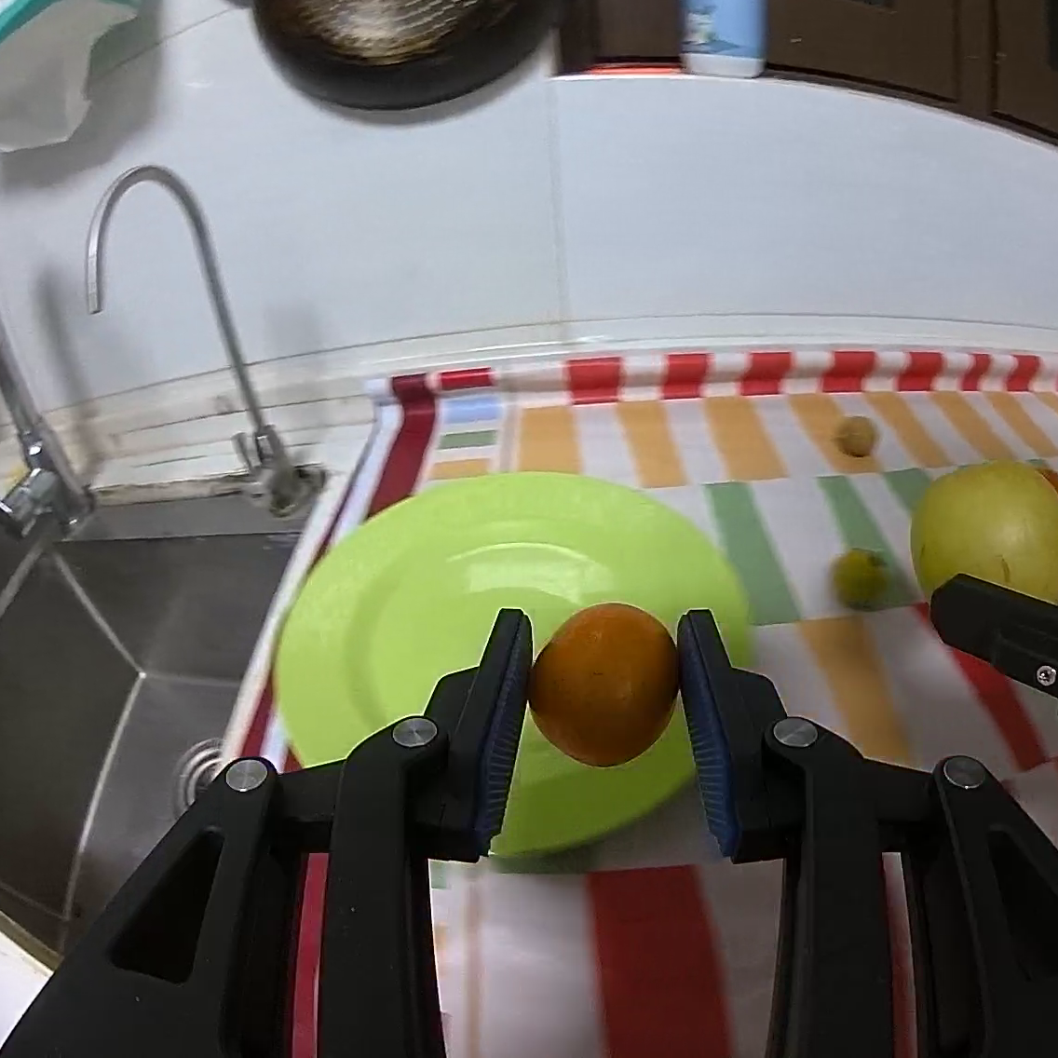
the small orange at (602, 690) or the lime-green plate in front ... the small orange
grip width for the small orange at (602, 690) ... 0.03 m
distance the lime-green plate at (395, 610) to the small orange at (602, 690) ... 0.20 m
